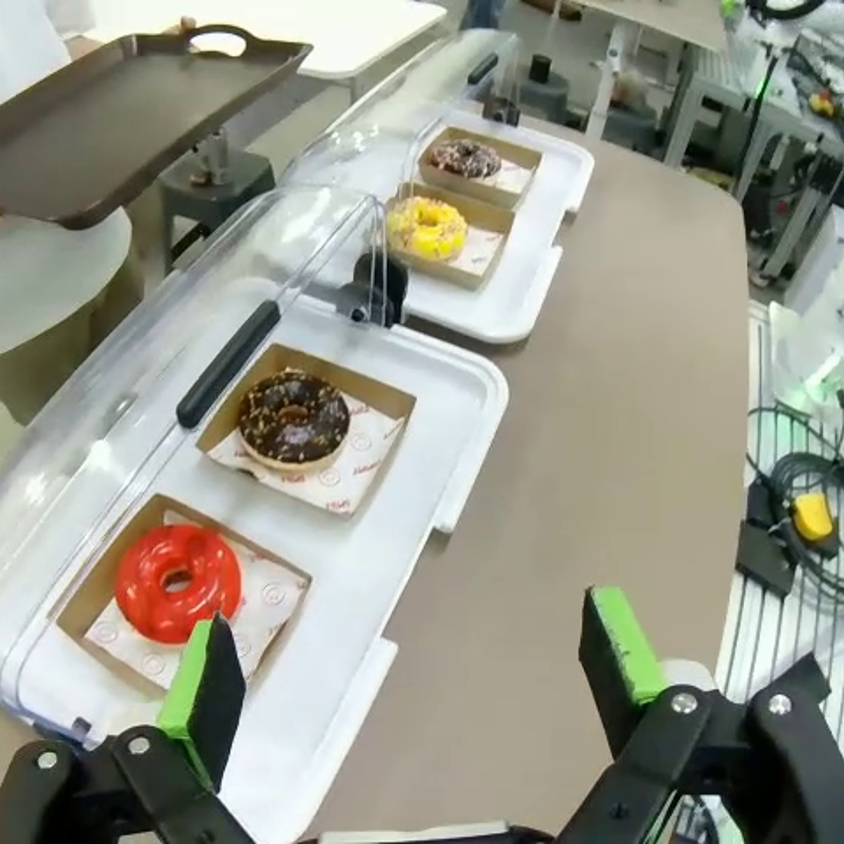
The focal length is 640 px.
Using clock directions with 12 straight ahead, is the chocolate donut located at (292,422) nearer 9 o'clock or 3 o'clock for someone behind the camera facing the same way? 9 o'clock
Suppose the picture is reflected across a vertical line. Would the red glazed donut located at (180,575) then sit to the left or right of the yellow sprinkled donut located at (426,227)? right
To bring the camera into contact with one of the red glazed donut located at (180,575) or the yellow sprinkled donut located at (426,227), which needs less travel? the red glazed donut
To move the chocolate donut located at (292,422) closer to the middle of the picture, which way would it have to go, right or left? right
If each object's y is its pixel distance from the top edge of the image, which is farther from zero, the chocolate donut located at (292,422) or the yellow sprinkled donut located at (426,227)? the chocolate donut
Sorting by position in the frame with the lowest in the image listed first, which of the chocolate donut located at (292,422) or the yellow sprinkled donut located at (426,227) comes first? the chocolate donut
